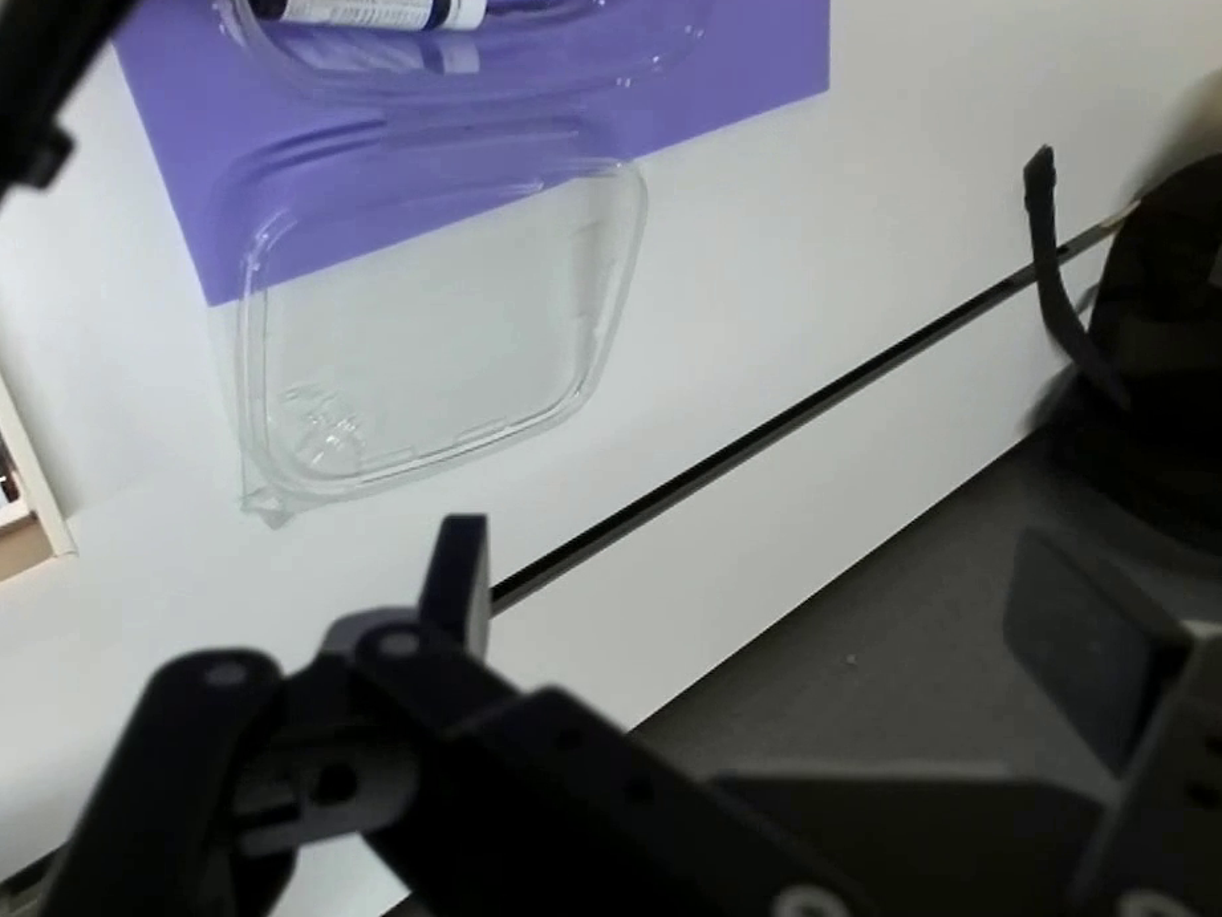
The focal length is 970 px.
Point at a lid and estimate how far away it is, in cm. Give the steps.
Location: (423, 351)
Opposite edges: (420, 128), (458, 461)
Span in pixels = sqrt((458 - 420)^2 + (461 - 128)^2) = 335 px
Real span ≈ 14.6 cm
Distance = focal length * real span / span in pixels = 970 * 14.6 / 335 = 42.3 cm
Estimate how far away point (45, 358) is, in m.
0.315
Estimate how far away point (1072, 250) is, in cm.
73.5
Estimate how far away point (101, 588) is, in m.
0.358
